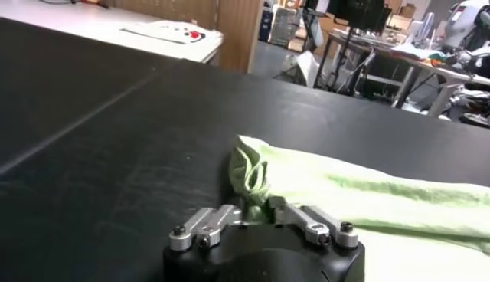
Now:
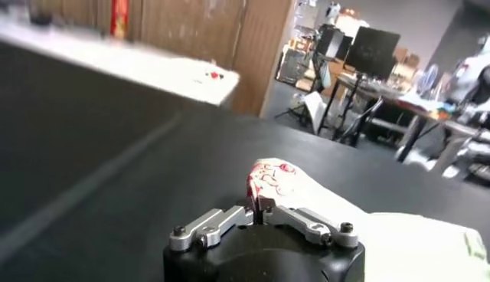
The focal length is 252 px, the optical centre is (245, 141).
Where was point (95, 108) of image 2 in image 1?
[67, 69]
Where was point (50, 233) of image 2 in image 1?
[24, 176]
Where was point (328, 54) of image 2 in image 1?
[318, 9]
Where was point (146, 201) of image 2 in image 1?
[122, 147]
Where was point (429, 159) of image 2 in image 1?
[422, 109]
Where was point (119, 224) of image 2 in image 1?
[94, 166]
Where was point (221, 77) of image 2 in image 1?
[202, 36]
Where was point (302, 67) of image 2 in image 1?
[294, 27]
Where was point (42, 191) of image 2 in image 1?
[13, 143]
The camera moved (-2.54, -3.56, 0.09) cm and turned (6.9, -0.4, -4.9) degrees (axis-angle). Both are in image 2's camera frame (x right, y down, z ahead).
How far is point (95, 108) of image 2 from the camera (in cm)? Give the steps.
Match in image 1: (67, 69)
Lens distortion: small
Corrected for the turn = (67, 69) rotated by (-6.9, 0.4, 4.9) degrees = (80, 87)
Disparity in y = 87 - 108 = -21 px
Pixels from centre = 87 - 141 = -54 px
Depth = (focal length * move down - pixels from centre * move ahead) / disparity = (252 * (-3.56) - (-54) * 0.09) / (-21) = (-897.12 - (-4.86)) / (-21) = -892.26 / (-21) = 42.5 cm
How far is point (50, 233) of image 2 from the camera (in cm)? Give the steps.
Match in image 1: (24, 176)
Lens distortion: small
Corrected for the turn = (24, 176) rotated by (-6.9, 0.4, 4.9) degrees = (19, 188)
Disparity in y = 188 - 233 = -45 px
Pixels from centre = 188 - 141 = 47 px
Depth = (focal length * move down - pixels from centre * move ahead) / disparity = (252 * (-3.56) - 47 * 0.09) / (-45) = (-897.12 - 4.23) / (-45) = -901.35 / (-45) = 20.0 cm
